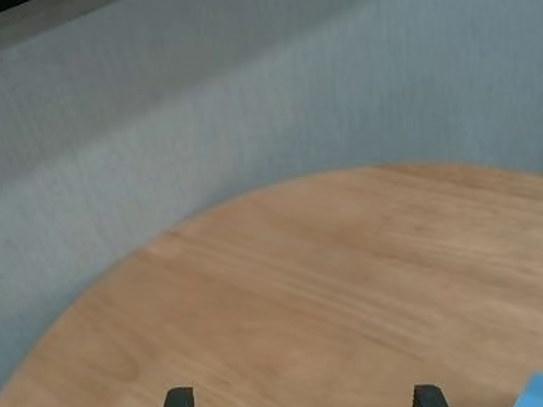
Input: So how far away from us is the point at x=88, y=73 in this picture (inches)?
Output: 17.1 in
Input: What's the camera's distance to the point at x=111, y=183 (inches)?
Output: 19.0 in
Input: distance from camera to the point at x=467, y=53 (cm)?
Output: 76.7 cm
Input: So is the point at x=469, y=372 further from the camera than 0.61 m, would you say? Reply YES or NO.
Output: NO
